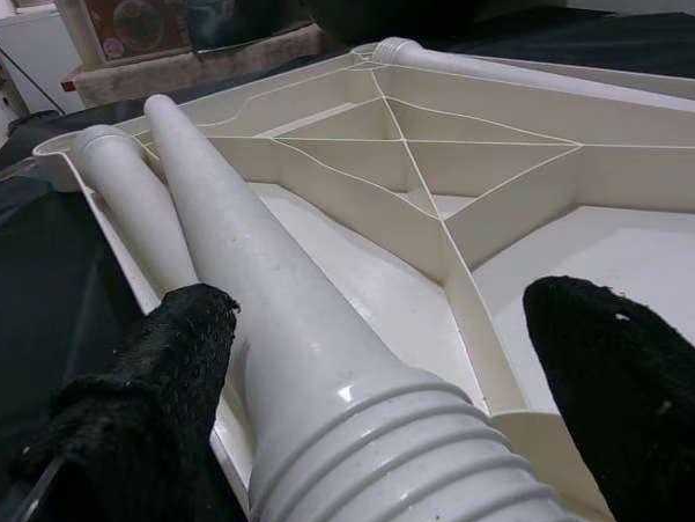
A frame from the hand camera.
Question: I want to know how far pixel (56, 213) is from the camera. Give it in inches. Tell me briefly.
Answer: From the viewpoint of this photo, pixel (56, 213) is 14 inches away.

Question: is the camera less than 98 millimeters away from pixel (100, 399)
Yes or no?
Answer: yes

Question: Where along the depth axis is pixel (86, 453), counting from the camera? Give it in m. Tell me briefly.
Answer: Pixel (86, 453) lies at roughly 0.05 meters from the camera.

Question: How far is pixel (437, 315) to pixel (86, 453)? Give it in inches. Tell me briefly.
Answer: Pixel (86, 453) lies at a distance from pixel (437, 315) of about 6 inches.

